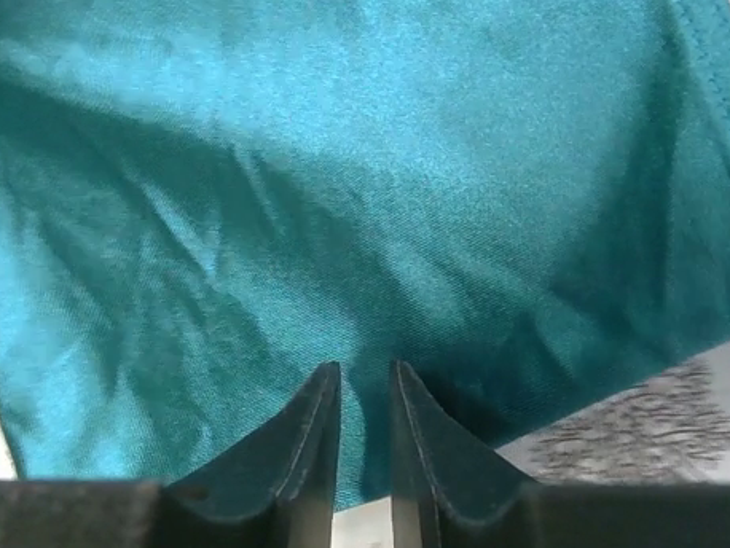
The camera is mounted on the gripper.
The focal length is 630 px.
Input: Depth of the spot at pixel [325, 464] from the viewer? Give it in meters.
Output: 0.095m.
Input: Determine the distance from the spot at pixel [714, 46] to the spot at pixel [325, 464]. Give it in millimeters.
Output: 103mm.
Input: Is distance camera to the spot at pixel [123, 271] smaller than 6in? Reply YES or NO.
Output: NO.
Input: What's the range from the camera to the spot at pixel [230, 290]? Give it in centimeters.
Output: 18.0cm.
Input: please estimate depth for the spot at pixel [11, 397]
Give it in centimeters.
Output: 23.1cm.
